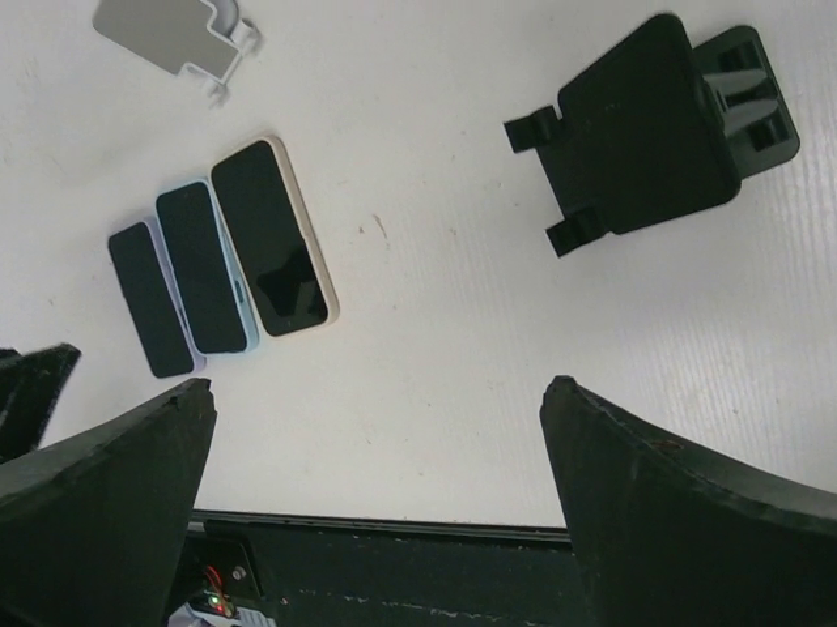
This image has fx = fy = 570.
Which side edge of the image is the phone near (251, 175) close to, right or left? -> Left
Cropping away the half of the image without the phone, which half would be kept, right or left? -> Left
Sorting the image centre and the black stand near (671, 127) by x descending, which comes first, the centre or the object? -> The object
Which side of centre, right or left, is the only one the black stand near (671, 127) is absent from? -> Left
